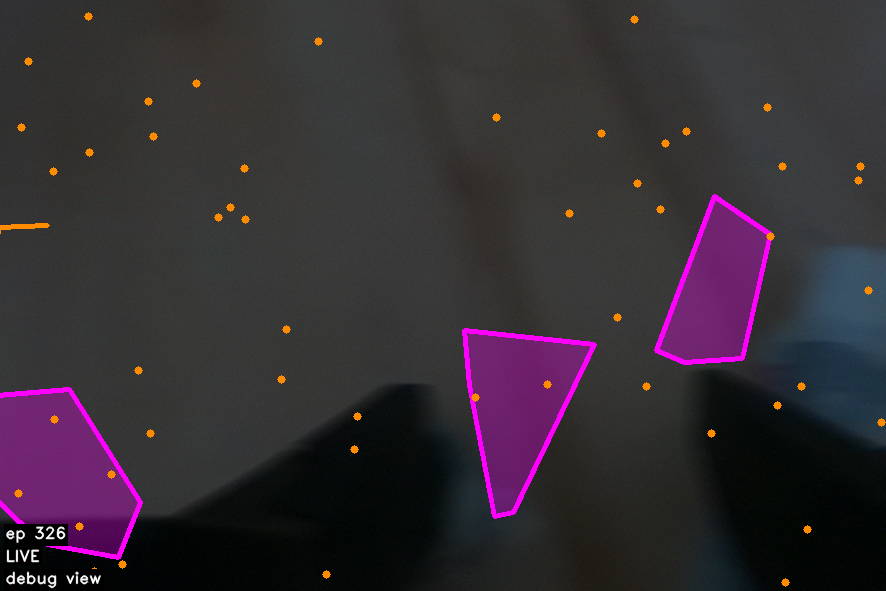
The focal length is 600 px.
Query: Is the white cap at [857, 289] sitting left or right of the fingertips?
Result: Right, as far as I can tell.
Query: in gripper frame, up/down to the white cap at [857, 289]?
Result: Should be 13 millimeters up.
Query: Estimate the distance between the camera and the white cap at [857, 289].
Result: Its depth is about 124 millimeters.
